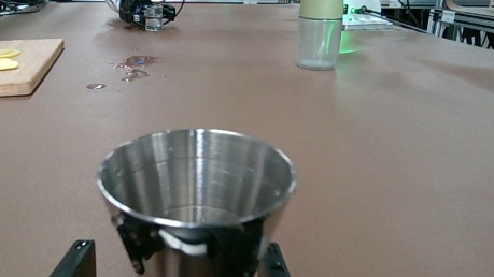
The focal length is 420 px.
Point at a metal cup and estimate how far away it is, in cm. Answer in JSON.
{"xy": [197, 197], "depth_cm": 11.6}
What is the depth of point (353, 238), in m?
0.259
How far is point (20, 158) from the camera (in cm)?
36.0
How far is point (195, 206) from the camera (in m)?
0.116
